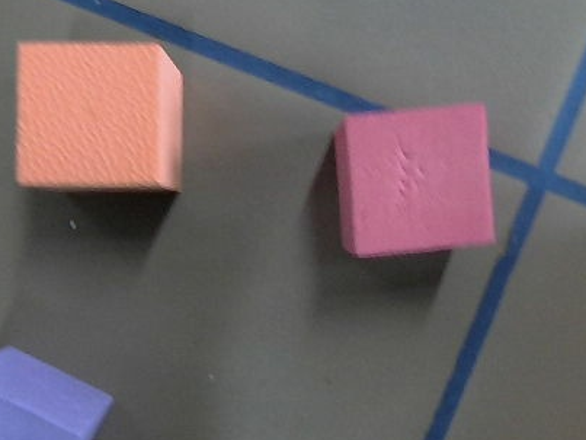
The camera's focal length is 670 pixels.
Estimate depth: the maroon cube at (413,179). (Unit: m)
roughly 0.288 m

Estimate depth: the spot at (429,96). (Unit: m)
roughly 0.345 m

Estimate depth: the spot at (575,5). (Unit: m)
roughly 0.346 m

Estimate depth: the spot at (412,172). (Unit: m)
roughly 0.288 m

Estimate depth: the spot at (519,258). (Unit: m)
roughly 0.347 m

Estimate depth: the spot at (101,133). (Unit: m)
roughly 0.283 m

